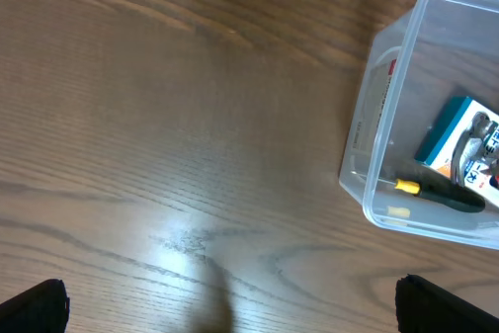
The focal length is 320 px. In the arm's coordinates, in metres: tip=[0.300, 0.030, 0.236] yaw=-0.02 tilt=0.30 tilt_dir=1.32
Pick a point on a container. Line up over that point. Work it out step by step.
Container: at (471, 48)
Going straight down, the gripper lands at: (225, 171)
Error right in the image: about 0.252 m
Error up in the image: about 0.128 m
Image right, in the arm's axes = (cos(yaw), sin(yaw)) = (cos(-0.02), sin(-0.02)) = (1.000, -0.020)
Image up, in the arm's axes = (-sin(yaw), cos(yaw)) = (0.020, 1.000)
Move = error right * image right + error up * image up = 0.252 * (1.000, -0.020) + 0.128 * (0.020, 1.000) = (0.255, 0.123) m
Target = tip + move = (0.300, 0.030) + (0.255, 0.123) = (0.555, 0.153) m
Distance to move = sqrt(0.255^2 + 0.123^2) = 0.283 m
Lined up to begin with (within 0.02 m)? 0.283 >= 0.02, so no
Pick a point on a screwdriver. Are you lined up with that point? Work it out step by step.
Screwdriver: at (454, 197)
Going straight down, the gripper lands at: (225, 171)
Error right in the image: about 0.251 m
Error up in the image: about -0.028 m
Image right, in the arm's axes = (cos(yaw), sin(yaw)) = (cos(-0.02), sin(-0.02)) = (1.000, -0.020)
Image up, in the arm's axes = (-sin(yaw), cos(yaw)) = (0.020, 1.000)
Move = error right * image right + error up * image up = 0.251 * (1.000, -0.020) + (-0.028) * (0.020, 1.000) = (0.250, -0.033) m
Target = tip + move = (0.300, 0.030) + (0.250, -0.033) = (0.550, -0.003) m
Distance to move = sqrt(0.250^2 + (-0.033)^2) = 0.252 m
Lined up (within 0.02 m)? 0.252 >= 0.02, so no
